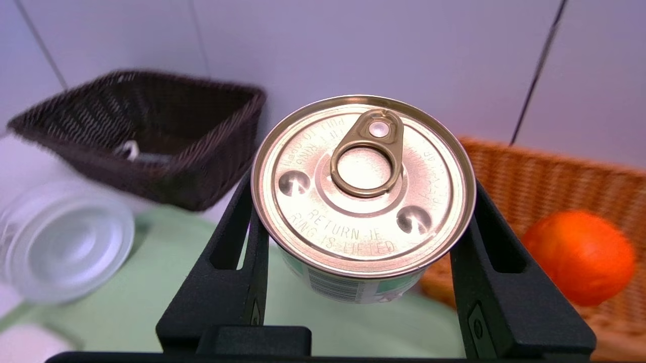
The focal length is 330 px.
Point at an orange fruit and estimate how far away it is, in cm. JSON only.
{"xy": [582, 251], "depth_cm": 24.4}
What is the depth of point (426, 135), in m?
0.12
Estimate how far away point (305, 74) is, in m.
0.41
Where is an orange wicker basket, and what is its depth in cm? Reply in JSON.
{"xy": [537, 183], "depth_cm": 33.6}
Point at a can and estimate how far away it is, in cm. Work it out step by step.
Pixel: (364, 179)
Opposite edges: (288, 115), (431, 263)
Span in pixels = sqrt((431 - 288)^2 + (263 - 115)^2) = 206 px
Actual span: about 6.9 cm
Distance from the camera = focal length * actual span / span in pixels = 330 * 6.9 / 206 = 11.1 cm
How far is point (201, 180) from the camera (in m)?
0.37
